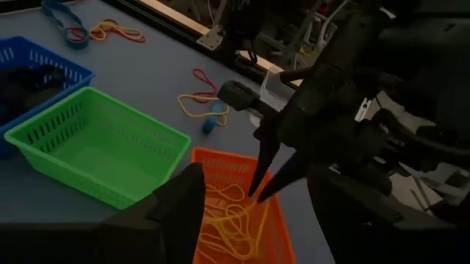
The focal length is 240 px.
Looking at this image, is the orange basket near (229,168) placed to the right or the left of the green basket near (90,141)? right
To sit in the horizontal centre of the image, should the blue basket near (22,53) move right or left? right
Measured from the blue basket near (22,53), is the green basket near (90,141) up or down in the camera frame? down
